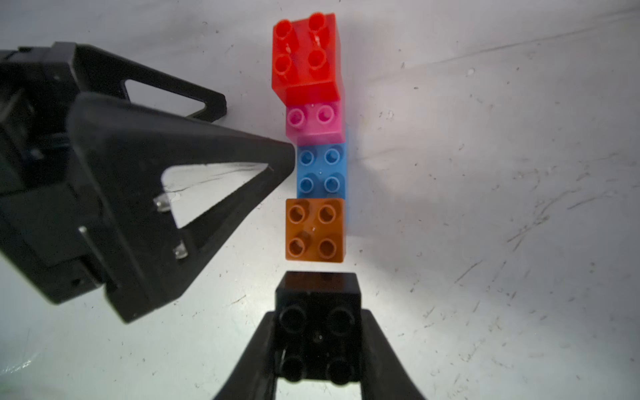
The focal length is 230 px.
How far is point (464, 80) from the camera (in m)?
0.144
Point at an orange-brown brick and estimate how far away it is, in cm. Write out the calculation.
Location: (316, 236)
Endpoints: (285, 230), (344, 230)
Size in pixels = 344 - 285 = 59 px
Physical size ≈ 3.2 cm
Depth = focal length · physical size / size in pixels = 230 · 3.2 / 59 = 12.5 cm
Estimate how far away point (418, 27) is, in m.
0.152
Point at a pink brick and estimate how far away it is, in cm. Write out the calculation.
Location: (314, 121)
Endpoints: (286, 126), (342, 121)
Size in pixels = √((342 - 286)² + (126 - 121)²) = 56 px
Physical size ≈ 3.1 cm
Depth = focal length · physical size / size in pixels = 230 · 3.1 / 56 = 12.7 cm
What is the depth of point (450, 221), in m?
0.140
